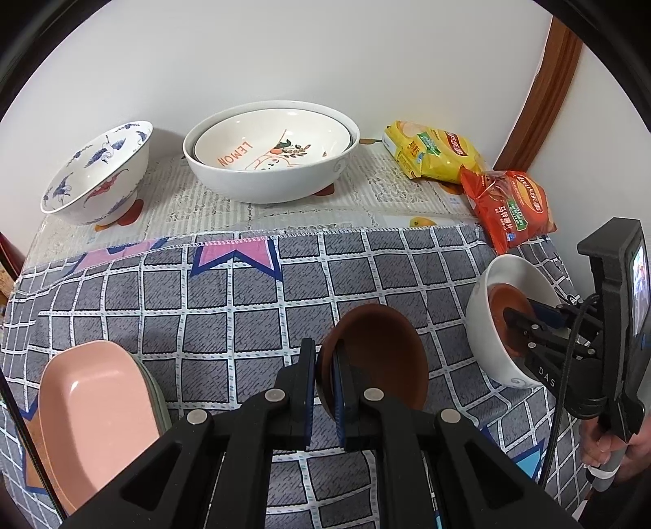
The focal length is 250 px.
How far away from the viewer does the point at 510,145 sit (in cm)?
39.1

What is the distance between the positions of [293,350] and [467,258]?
20.9 cm

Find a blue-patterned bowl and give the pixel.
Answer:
[98,171]

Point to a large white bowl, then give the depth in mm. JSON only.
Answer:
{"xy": [269, 179], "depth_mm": 195}

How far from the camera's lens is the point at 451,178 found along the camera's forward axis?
30.4 cm

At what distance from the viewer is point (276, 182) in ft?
0.661

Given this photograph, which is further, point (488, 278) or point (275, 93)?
point (275, 93)

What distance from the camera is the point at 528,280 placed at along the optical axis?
0.189m

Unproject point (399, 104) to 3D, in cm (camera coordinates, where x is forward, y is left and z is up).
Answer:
(32.5, -13.0, 29.6)

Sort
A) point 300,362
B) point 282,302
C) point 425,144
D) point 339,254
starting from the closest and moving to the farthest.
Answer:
point 300,362 → point 282,302 → point 339,254 → point 425,144

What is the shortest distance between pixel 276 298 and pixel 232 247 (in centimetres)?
6.1

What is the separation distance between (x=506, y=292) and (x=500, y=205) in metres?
0.116

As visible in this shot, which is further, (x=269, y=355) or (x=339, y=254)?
(x=339, y=254)

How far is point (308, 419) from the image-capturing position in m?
0.071

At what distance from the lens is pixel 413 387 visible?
0.126 metres

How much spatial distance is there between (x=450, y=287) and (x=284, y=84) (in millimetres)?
341

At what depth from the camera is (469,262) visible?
9.58 inches

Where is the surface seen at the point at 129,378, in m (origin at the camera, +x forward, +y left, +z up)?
(0.125, 0.132, -0.065)

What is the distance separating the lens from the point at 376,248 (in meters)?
0.231

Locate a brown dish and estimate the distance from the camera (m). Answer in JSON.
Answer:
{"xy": [383, 358], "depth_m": 0.138}
